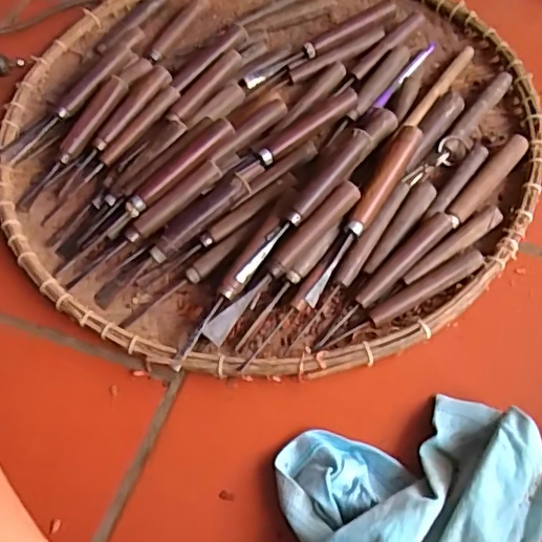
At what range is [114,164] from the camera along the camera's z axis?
1.978ft

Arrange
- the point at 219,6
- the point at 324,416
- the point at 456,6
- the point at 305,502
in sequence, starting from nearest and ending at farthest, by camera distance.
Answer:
the point at 305,502
the point at 324,416
the point at 456,6
the point at 219,6

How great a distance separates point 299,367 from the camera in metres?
0.49

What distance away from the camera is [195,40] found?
723mm

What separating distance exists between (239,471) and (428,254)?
237 millimetres

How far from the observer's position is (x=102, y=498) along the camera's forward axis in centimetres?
47.2

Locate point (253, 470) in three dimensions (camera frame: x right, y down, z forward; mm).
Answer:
(-13, 151, 467)

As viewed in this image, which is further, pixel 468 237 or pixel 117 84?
pixel 117 84

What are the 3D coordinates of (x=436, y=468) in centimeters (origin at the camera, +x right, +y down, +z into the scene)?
(11.8, 14.0, 43.5)

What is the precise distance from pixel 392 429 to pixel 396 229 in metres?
0.18

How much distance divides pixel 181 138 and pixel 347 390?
283mm

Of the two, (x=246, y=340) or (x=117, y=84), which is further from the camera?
(x=117, y=84)

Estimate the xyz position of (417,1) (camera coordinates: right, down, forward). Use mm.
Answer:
(169, -309, 705)

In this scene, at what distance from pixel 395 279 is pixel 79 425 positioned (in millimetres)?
288

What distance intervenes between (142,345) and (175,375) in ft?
0.12

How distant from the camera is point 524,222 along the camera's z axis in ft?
1.74

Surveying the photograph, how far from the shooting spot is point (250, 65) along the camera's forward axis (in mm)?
664

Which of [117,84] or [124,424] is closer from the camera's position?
[124,424]

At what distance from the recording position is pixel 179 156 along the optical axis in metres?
0.57

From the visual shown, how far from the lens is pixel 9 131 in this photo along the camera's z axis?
0.65m

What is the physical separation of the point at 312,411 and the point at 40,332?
25.0 cm

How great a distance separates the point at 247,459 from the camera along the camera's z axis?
0.47 metres

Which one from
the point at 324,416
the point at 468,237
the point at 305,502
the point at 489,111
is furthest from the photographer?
the point at 489,111
